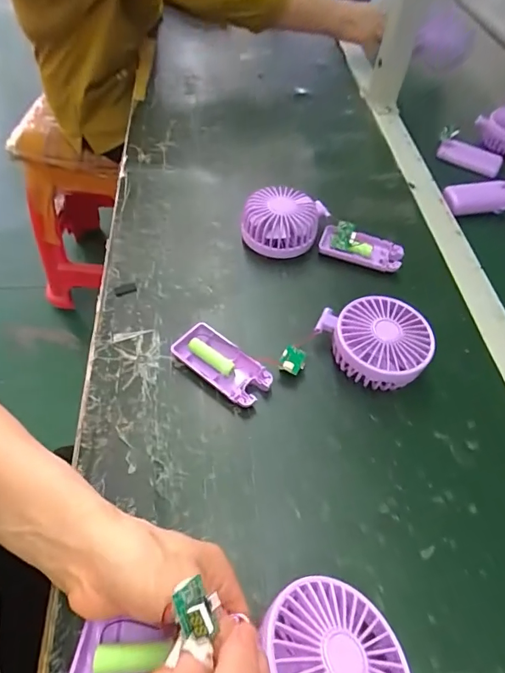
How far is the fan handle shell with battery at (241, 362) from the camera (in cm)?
39.2
